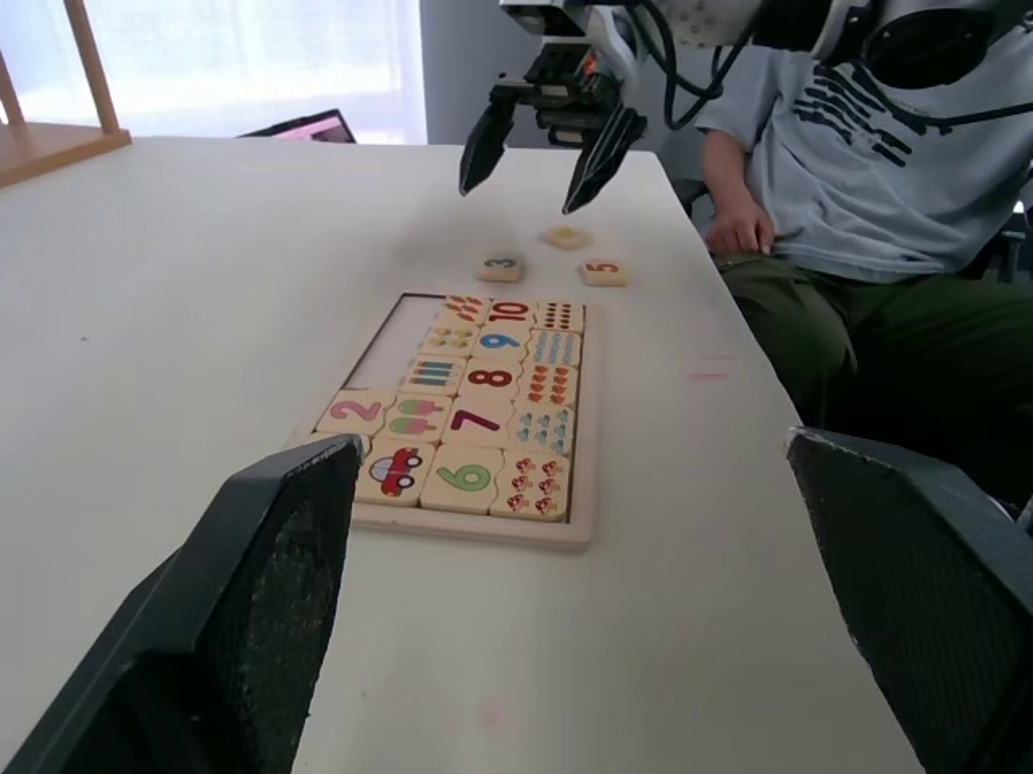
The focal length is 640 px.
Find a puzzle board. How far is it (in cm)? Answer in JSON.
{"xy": [468, 395], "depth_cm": 29.3}
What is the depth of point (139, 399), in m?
0.293
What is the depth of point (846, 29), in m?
0.381
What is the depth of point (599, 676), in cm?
18.2
